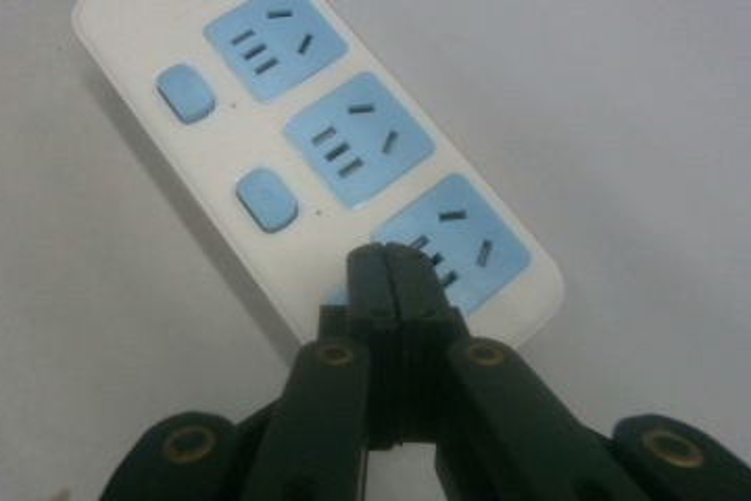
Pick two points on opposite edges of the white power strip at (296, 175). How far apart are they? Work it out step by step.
True size: about 6.9 cm
Opposite edges: (226, 236), (400, 87)
Size in pixels = sqrt((400 - 226)^2 + (236 - 87)^2) = 229 px
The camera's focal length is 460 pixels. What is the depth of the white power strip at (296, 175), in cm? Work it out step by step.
Distance = focal length * true size / size in pixels = 460 * 6.9 / 229 = 13.9 cm
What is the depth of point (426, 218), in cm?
12.8
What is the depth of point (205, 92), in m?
0.133
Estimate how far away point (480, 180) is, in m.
0.132
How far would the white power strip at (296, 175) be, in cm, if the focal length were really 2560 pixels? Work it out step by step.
Distance = focal length * true size / size in pixels = 2560 * 6.9 / 229 = 77.1 cm
